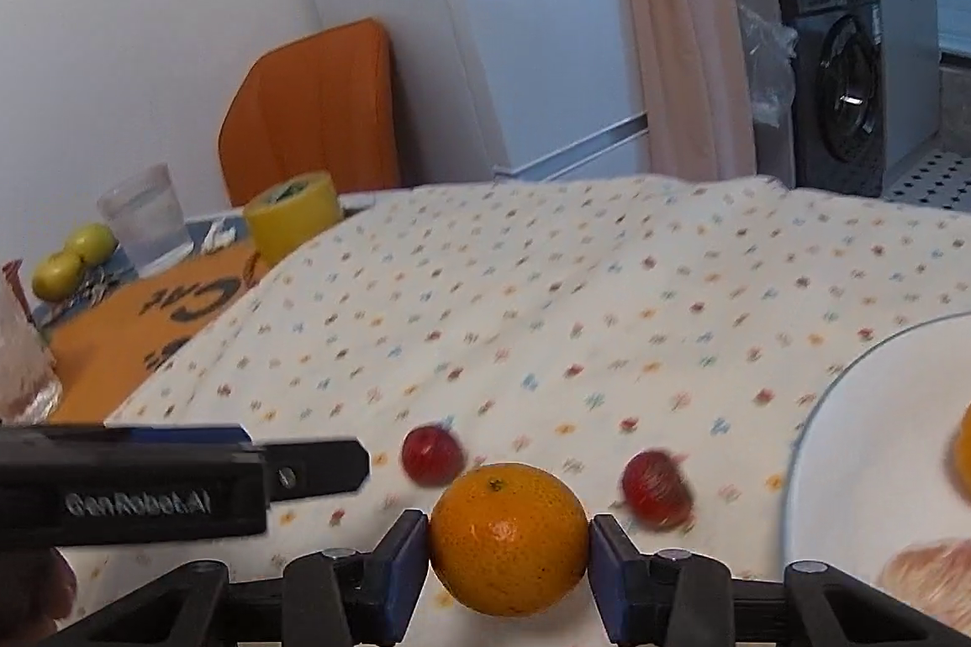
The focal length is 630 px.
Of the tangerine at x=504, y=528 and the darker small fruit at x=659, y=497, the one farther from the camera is the darker small fruit.
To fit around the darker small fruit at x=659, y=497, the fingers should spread 21 mm.
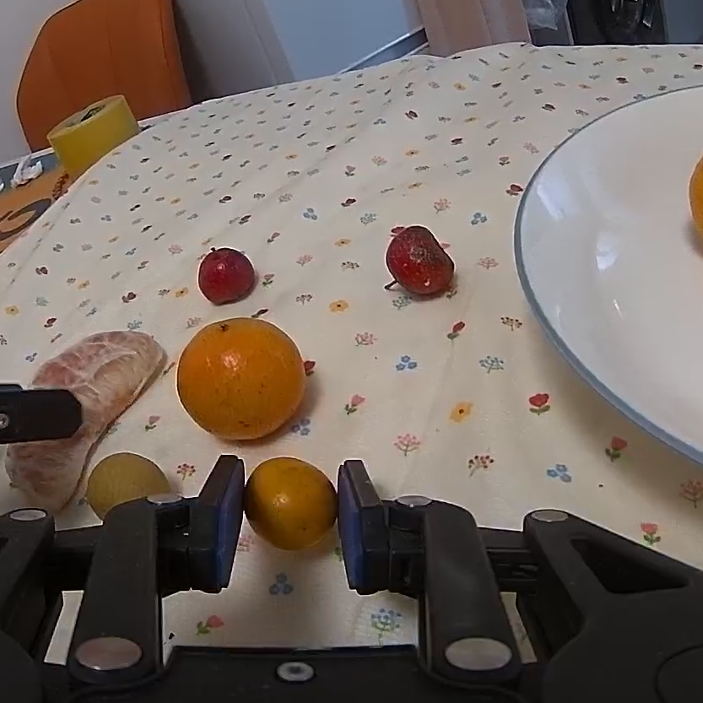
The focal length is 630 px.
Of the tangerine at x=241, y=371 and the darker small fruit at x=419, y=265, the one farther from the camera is the darker small fruit.
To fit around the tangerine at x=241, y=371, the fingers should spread 43 mm.
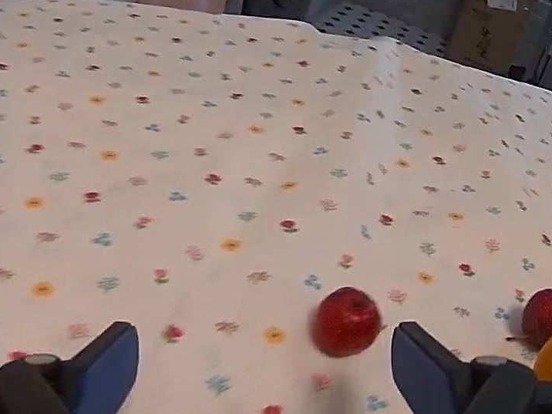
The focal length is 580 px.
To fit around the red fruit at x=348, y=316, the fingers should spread 26 mm.
